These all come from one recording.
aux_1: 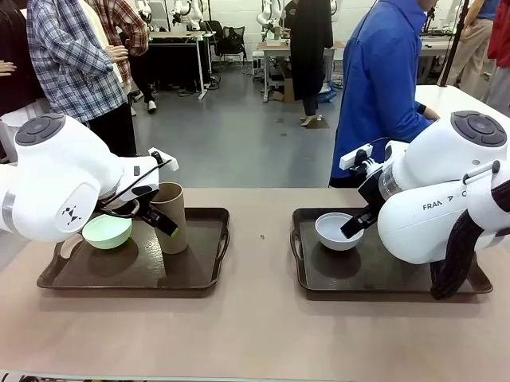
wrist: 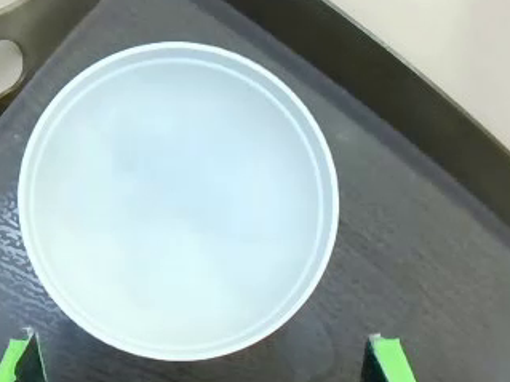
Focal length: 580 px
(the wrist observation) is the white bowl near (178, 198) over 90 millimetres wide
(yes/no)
Yes.

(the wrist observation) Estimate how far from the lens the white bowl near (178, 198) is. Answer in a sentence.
The white bowl near (178, 198) sits about 245 millimetres away.

